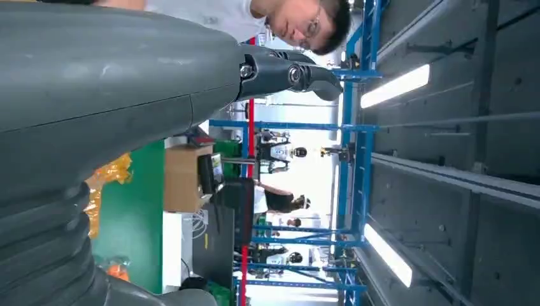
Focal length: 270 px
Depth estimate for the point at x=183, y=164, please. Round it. 0.87 metres
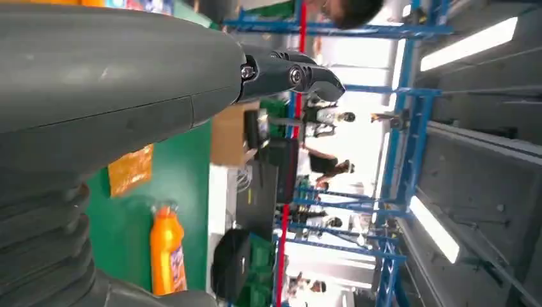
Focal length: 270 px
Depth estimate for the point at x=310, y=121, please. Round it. 3.67 metres
